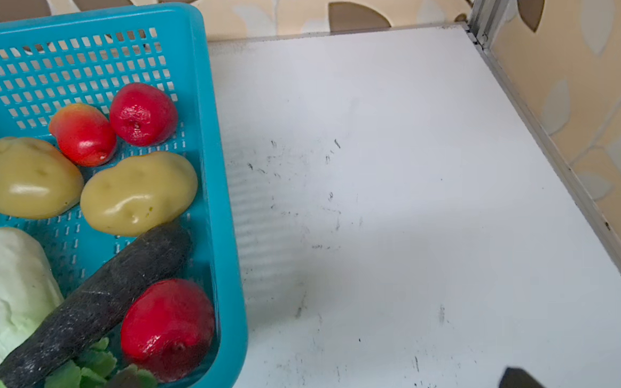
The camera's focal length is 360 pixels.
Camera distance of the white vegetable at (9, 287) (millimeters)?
It's about 260 mm away.
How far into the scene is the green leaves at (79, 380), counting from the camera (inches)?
The depth is 8.8 in.
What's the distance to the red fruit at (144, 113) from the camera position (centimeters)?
I'd estimate 34.9 cm.
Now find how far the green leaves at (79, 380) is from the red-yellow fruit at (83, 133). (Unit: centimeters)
Roughly 21.9 cm.
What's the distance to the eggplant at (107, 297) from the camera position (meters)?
Approximately 0.249 m.
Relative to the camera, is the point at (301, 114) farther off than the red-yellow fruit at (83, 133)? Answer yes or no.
yes
